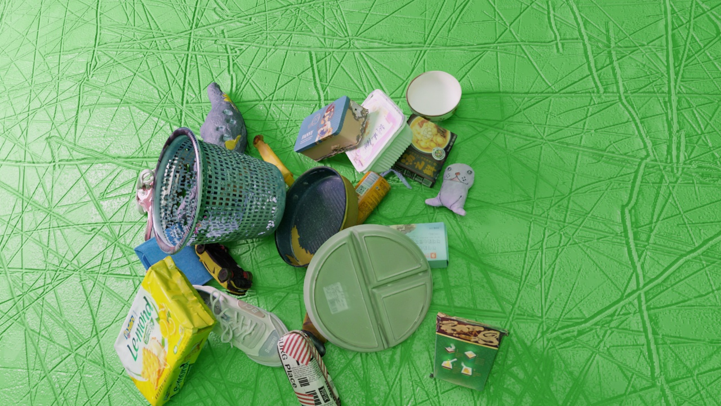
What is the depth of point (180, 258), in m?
0.996
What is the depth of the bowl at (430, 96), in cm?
108.1
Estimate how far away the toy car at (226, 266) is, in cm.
99.4
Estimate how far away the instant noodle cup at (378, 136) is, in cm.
100.9
